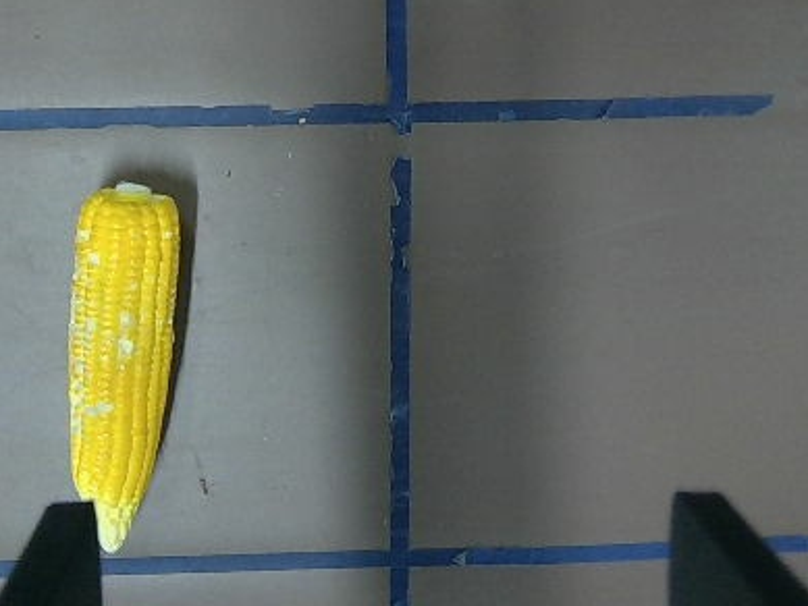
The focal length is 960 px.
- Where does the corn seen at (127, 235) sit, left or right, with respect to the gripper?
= left
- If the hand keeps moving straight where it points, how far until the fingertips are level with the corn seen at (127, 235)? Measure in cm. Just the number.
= 27.2
